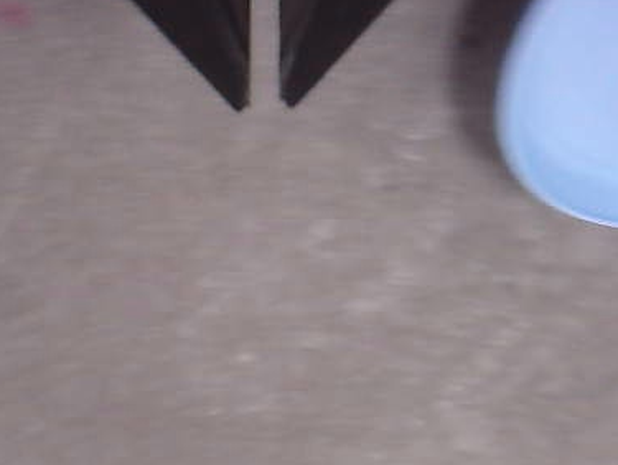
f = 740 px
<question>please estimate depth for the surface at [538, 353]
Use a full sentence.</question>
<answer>The camera sees the surface at [538, 353] at a depth of 48.8cm.</answer>
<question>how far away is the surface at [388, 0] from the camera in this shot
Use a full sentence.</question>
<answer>From the lens, the surface at [388, 0] is about 8.9cm away.</answer>
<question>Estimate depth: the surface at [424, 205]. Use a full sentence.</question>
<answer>The camera depth at the surface at [424, 205] is 34.8cm.</answer>
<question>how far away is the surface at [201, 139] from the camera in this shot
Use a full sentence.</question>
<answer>Measured from the camera, the surface at [201, 139] is 29.9cm away.</answer>
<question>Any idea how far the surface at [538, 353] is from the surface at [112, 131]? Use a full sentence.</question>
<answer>The distance of the surface at [538, 353] from the surface at [112, 131] is about 32.3cm.</answer>
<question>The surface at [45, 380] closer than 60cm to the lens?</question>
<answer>Yes.</answer>
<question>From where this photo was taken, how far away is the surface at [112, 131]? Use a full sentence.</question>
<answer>The camera's distance to the surface at [112, 131] comes out to 29.0cm.</answer>
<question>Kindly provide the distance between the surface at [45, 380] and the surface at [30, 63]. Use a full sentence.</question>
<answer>The surface at [45, 380] and the surface at [30, 63] are 25.7cm apart.</answer>
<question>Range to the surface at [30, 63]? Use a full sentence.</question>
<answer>The z-distance from the camera to the surface at [30, 63] is 25.9cm.</answer>
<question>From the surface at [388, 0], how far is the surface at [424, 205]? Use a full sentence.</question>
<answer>The vector from the surface at [388, 0] to the surface at [424, 205] has a length of 26.3cm.</answer>
